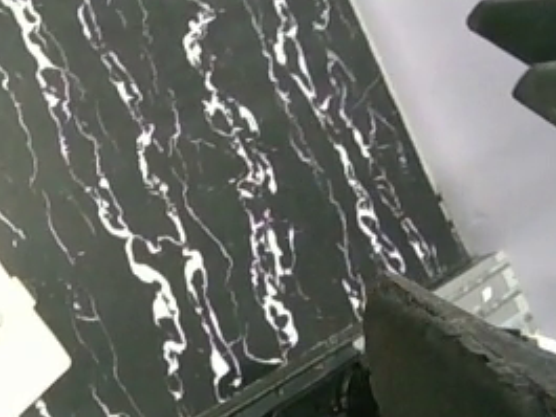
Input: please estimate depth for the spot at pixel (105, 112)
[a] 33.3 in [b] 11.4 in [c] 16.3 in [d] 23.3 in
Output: [d]
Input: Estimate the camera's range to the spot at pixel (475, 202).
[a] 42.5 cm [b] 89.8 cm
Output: [b]
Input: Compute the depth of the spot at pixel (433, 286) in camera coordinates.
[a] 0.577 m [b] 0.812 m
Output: [b]
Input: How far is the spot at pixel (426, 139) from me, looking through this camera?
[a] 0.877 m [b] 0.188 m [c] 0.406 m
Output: [a]
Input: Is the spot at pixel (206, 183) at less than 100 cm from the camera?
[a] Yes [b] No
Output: [a]
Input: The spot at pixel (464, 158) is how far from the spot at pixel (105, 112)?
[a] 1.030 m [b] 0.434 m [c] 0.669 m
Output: [b]
